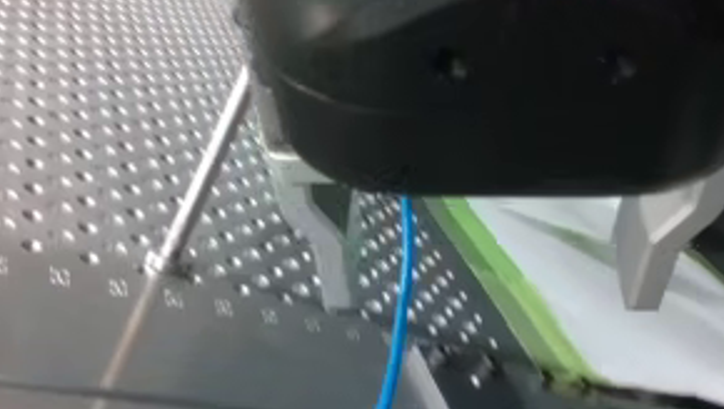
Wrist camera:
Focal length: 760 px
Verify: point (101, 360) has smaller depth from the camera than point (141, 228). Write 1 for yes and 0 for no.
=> 1
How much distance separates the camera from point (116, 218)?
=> 32.8 cm.
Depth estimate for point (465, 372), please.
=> 34.2 cm.
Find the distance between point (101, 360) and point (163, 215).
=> 10.5 cm.
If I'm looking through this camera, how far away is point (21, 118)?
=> 36.2 cm.
